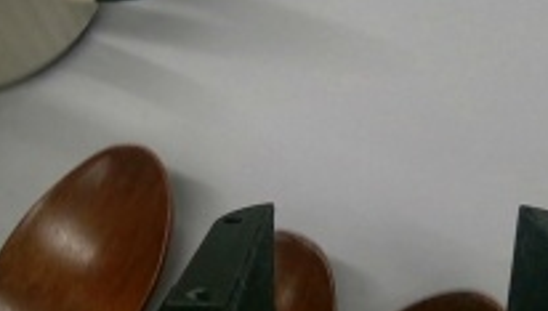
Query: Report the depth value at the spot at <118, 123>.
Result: 0.18 m
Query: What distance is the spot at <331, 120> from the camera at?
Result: 0.18 m
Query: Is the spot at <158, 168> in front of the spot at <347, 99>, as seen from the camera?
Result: yep
